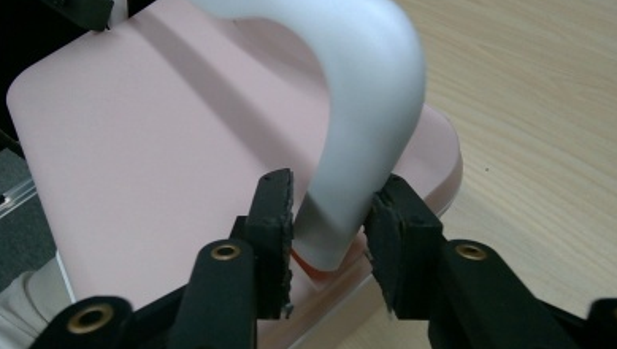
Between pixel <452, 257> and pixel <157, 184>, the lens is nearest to pixel <452, 257>.
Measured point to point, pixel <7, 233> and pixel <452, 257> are 142.9 centimeters apart.
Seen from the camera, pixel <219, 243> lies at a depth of 7.2 centimeters.
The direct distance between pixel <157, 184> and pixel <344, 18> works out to 11.8 centimeters.
